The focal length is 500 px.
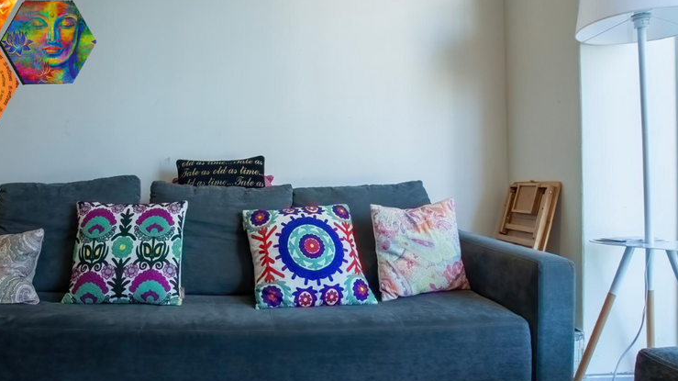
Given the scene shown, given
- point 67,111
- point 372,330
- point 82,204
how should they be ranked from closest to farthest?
point 372,330 → point 82,204 → point 67,111

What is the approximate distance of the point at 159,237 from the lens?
1914 millimetres

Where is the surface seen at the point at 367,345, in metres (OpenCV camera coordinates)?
(0.09, 0.50, 1.61)

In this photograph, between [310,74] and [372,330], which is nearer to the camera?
[372,330]

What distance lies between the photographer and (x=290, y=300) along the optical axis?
6.03 ft

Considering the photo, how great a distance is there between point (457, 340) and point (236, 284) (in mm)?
939

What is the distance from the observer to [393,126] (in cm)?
274

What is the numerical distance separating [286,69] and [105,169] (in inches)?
43.6

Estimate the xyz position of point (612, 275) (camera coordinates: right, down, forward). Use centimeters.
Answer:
(116, 37, 225)

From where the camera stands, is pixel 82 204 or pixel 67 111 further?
pixel 67 111

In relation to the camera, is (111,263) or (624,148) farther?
(624,148)

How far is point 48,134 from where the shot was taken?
2500mm

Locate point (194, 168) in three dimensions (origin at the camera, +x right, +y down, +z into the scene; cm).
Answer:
(-70, -11, 236)

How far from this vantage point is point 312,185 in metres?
2.69

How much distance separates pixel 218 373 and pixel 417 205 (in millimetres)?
1198

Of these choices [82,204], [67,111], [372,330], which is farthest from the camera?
[67,111]

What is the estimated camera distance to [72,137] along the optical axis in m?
2.51

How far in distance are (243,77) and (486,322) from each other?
1.72 metres

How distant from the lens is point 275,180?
2662mm

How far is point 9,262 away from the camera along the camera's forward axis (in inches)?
71.7

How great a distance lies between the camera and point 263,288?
1.85m

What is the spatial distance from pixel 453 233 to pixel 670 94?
1107mm

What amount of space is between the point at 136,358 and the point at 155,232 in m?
0.54
